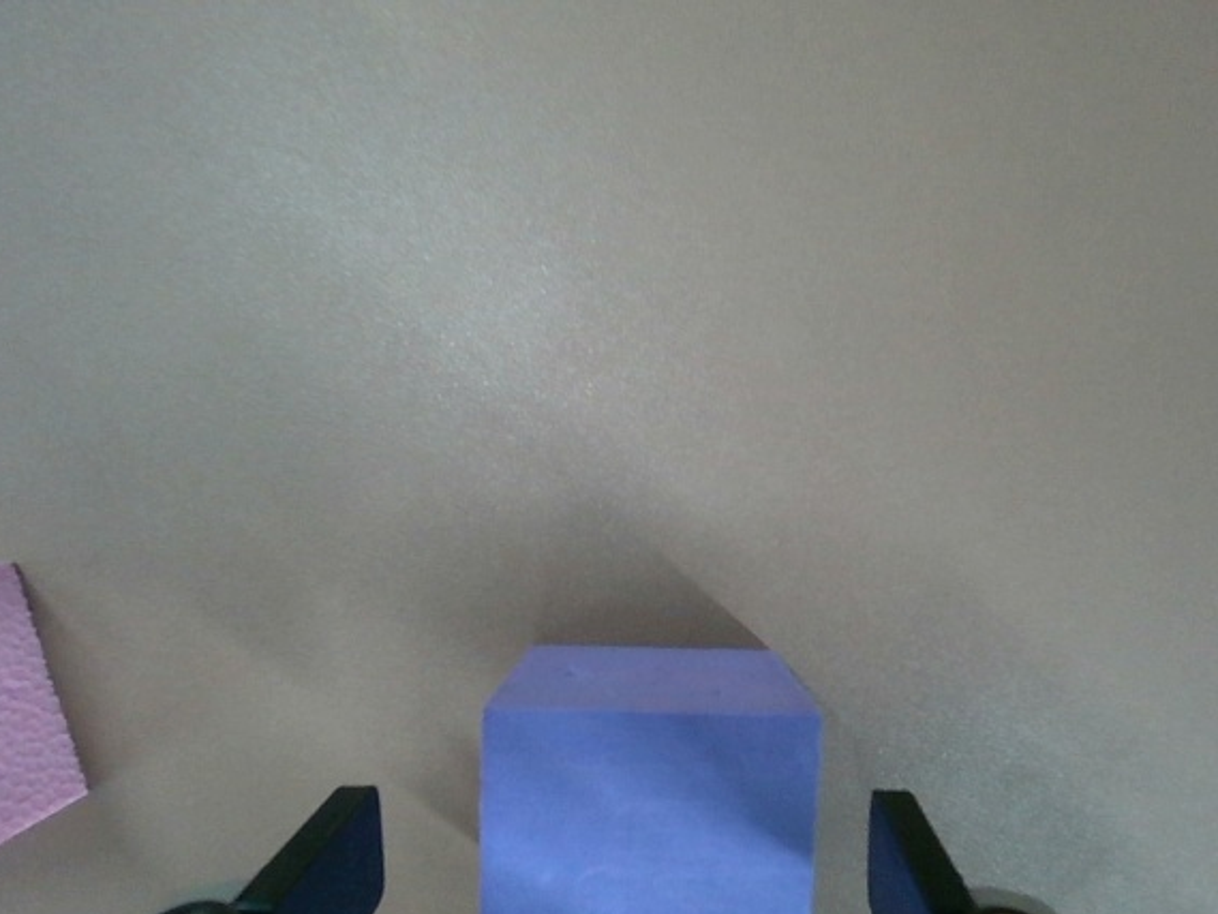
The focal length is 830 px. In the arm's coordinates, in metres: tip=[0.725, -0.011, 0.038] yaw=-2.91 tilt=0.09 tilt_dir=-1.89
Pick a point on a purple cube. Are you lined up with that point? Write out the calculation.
Purple cube: pixel (645, 838)
Spot straight below the gripper: (624, 836)
Gap right in the image ~ 0.005 m
Gap up in the image ~ 0.006 m
Image right, in the arm's axes = (cos(yaw), sin(yaw)) = (cos(-2.91), sin(-2.91)) = (-0.973, -0.230)
Image up, in the arm's axes = (-sin(yaw), cos(yaw)) = (0.230, -0.973)
Move = gap right * image right + gap up * image up = 0.005 * (-0.973, -0.230) + 0.006 * (0.230, -0.973) = (-0.003, -0.007) m
Target = tip + move = (0.725, -0.011) + (-0.003, -0.007) = (0.722, -0.018) m
Length of the move = sqrt((-0.003)**2 + (-0.007)**2) = 0.008 m
Lined up (within 0.02 m)? 0.008 < 0.02, so yes
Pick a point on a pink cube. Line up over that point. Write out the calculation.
Pink cube: pixel (24, 709)
Spot straight below the gripper: (624, 836)
Gap right in the image ~ -0.138 m
Gap up in the image ~ 0.021 m
Image right, in the arm's axes = (cos(yaw), sin(yaw)) = (cos(-2.91), sin(-2.91)) = (-0.973, -0.230)
Image up, in the arm's axes = (-sin(yaw), cos(yaw)) = (0.230, -0.973)
Move = gap right * image right + gap up * image up = -0.138 * (-0.973, -0.230) + 0.021 * (0.230, -0.973) = (0.139, 0.011) m
Target = tip + move = (0.725, -0.011) + (0.139, 0.011) = (0.864, 0.000) m
Length of the move = sqrt(0.139**2 + 0.011**2) = 0.139 m
Already lined up (within 0.02 m)? 0.139 >= 0.02, so no
